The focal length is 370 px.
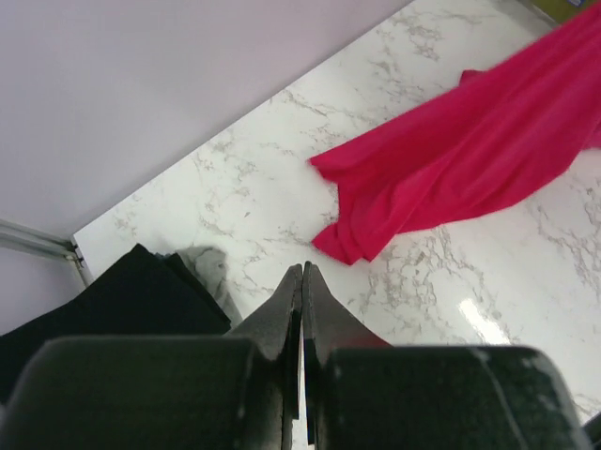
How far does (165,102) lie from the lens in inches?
22.53

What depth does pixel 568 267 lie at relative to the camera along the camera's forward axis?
539 mm

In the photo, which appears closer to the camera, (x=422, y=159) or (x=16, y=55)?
(x=16, y=55)

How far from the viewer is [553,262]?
544 mm

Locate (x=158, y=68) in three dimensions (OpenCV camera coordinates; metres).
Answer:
(-0.209, -0.224, 0.517)

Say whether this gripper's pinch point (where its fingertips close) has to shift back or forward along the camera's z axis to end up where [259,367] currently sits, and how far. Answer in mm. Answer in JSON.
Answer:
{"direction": "back", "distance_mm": 107}

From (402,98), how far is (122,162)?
0.500 m

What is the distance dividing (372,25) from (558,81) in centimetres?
34.0

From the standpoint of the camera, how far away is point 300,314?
3.81 inches

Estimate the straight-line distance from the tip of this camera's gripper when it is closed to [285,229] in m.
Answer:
0.472

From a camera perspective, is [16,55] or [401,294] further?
[401,294]

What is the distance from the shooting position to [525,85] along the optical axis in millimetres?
588

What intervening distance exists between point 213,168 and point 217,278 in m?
0.213

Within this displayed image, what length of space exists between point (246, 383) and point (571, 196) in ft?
2.225

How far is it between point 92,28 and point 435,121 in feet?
1.627

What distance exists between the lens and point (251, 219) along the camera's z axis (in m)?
0.634

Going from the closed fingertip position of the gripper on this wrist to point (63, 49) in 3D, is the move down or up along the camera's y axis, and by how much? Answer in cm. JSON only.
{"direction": "up", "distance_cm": 22.7}

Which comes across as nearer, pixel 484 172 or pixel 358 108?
pixel 484 172

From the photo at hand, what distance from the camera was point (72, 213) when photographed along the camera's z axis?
0.646 m

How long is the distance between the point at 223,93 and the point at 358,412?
0.660 metres

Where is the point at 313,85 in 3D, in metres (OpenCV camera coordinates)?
(0.014, -0.266, 0.693)

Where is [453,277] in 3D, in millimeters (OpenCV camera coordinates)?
(224, 77, 559)

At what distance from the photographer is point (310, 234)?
24.06 inches

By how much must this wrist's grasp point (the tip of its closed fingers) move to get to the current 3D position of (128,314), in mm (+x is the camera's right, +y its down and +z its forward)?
(-245, 103, 357)

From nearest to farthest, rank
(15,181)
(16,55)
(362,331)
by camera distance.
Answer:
(362,331)
(16,55)
(15,181)

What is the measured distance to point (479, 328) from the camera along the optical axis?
533mm

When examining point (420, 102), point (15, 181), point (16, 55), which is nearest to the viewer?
point (16, 55)
